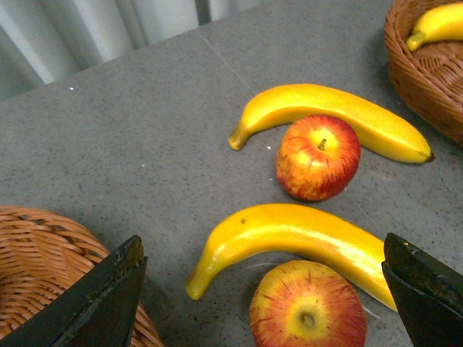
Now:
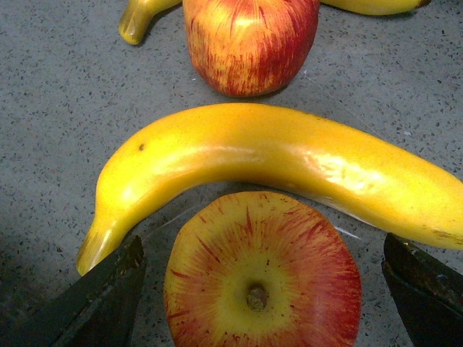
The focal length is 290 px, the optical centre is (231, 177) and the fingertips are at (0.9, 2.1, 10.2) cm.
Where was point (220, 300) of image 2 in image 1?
[289, 316]
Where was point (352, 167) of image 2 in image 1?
[369, 259]
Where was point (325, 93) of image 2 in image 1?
[357, 206]
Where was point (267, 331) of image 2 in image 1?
[313, 338]
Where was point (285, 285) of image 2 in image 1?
[325, 315]
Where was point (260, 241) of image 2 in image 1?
[314, 288]
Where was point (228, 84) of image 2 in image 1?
[298, 192]
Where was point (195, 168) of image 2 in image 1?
[272, 240]
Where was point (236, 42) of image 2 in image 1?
[310, 173]
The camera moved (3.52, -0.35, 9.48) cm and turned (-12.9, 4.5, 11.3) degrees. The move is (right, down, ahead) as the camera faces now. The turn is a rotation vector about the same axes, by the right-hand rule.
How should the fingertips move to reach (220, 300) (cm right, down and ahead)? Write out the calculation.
Match in image 1: (289, 316)
Lens distortion: small
Corrected for the turn = (289, 316) rotated by (12.9, -4.5, -11.3) degrees = (280, 231)
Shift in y = 231 - 300 = -69 px
Pixels from centre = 231 - 177 = 54 px
Depth = (focal length * move down - pixels from centre * move ahead) / shift = (290 * (-0.35) - 54 * 9.48) / (-69) = (-101.5 - 511.92) / (-69) = -613.42 / (-69) = 8.9 cm
Right of the camera = (x - centre x) * depth / focal length = (220 - 231) * 8.9 / 290 = -0.3 cm
Down from the camera = (y - centre y) * depth / focal length = (300 - 177) * 8.9 / 290 = 3.8 cm
Offset = (right, down, depth) - fingertips = (-0.3, 3.8, 8.9) - (0.9, 2.1, 10.2) = (-1.2, 1.7, -1.3) cm
Between the fingers? yes
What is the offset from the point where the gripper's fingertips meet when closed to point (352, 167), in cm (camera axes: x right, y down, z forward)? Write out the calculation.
Match in image 1: (369, 259)
Lens distortion: small
Corrected for the turn = (369, 259) rotated by (12.9, -4.5, -11.3) degrees = (345, 166)
Shift in x = 345 - 352 = -7 px, too small to triangulate
Depth by eye ≈ 12.6 cm
Right of the camera = (x - centre x) * depth / focal length = (352 - 231) * 12.6 / 290 = 5.3 cm
Down from the camera = (y - centre y) * depth / focal length = (167 - 177) * 12.6 / 290 = -0.4 cm
Offset = (right, down, depth) - fingertips = (5.3, -0.4, 12.6) - (0.9, 2.1, 10.2) = (4.4, -2.5, 2.4) cm
Between the fingers? no
